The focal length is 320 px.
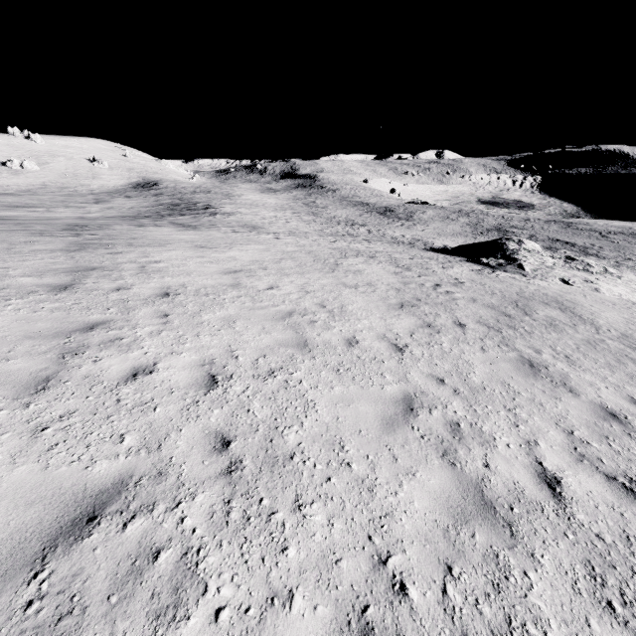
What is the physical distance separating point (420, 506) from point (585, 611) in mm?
1465

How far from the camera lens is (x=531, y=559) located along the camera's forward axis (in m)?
3.08

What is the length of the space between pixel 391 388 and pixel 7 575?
489 centimetres

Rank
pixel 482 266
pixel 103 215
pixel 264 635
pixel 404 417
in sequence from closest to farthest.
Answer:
1. pixel 264 635
2. pixel 404 417
3. pixel 482 266
4. pixel 103 215

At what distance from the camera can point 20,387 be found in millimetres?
4195

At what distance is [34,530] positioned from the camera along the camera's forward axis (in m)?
2.66

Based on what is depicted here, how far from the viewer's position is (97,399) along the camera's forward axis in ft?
13.8

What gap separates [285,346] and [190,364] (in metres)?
1.89

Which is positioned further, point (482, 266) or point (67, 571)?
point (482, 266)

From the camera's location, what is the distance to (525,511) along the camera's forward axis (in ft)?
11.8

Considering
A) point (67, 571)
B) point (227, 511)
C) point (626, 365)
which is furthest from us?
point (626, 365)

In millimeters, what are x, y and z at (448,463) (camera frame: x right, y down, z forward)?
(1689, 1881, 4109)

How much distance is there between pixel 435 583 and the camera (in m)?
2.76

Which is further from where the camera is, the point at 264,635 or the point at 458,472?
the point at 458,472

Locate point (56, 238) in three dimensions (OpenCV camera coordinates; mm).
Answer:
(-10106, -3088, 12273)

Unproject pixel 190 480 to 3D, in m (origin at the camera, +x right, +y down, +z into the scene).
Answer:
(-1.33, 1.69, 3.31)

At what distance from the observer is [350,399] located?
5.08m

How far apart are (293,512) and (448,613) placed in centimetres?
150

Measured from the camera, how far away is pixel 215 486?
3293 mm

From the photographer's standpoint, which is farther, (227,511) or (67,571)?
(227,511)

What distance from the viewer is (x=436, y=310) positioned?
416 inches

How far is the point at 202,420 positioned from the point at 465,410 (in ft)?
13.6

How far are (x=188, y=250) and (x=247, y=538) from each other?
12.5 metres
